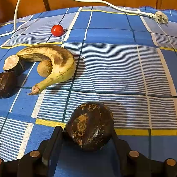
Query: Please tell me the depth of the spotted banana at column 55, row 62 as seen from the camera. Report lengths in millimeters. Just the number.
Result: 163
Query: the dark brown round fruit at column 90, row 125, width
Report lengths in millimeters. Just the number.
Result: 40
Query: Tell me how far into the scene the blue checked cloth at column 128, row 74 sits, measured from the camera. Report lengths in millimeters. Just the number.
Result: 166
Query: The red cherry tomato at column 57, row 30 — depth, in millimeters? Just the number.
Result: 235
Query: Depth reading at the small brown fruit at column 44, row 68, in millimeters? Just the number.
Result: 168
